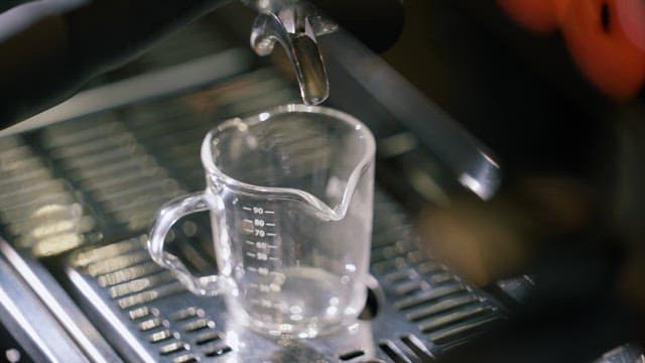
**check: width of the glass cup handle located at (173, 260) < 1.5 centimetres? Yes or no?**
No.

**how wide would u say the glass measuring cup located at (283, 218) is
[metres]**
Approx. 0.072 metres.

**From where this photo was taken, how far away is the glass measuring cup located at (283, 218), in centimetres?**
Approx. 67.4 centimetres.

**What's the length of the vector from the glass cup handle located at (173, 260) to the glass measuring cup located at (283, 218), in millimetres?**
Approx. 41 millimetres.

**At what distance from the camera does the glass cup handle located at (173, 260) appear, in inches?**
Approx. 26.8 inches.

